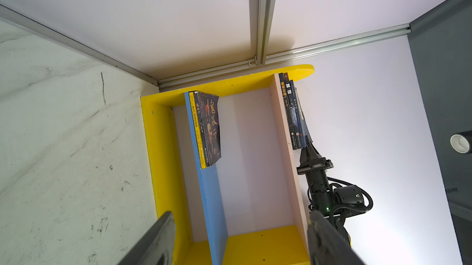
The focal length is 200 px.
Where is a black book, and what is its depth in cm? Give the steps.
Pixel: (281, 74)
Endpoints: (281, 73), (295, 149)
Span in the image = √((295 - 281)² + (149 - 73)²) = 77 px
Actual span ≈ 20.7 cm
Distance from the camera = focal length · actual span / span in the image = 200 · 20.7 / 77 = 53.8 cm
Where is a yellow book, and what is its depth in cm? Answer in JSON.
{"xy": [191, 96], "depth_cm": 57.4}
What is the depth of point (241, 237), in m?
0.714
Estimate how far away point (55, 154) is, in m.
0.309
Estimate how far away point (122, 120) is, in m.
0.486
